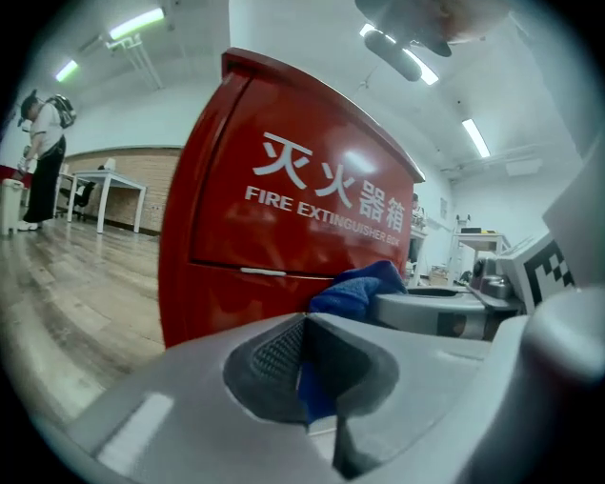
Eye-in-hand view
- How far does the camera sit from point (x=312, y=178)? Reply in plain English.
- Roughly 13.3 centimetres from the viewpoint.
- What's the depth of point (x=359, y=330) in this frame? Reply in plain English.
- It's 7.1 centimetres away.
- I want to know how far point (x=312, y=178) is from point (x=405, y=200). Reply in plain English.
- Roughly 17.4 centimetres in a straight line.
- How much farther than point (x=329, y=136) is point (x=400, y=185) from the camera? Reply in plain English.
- Point (x=400, y=185) is 5.8 centimetres farther back.
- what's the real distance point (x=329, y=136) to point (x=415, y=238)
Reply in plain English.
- Estimated: 207.5 centimetres.
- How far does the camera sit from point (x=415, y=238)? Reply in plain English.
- Roughly 160.5 centimetres from the viewpoint.
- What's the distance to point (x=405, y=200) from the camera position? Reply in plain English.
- 20.2 centimetres, roughly.
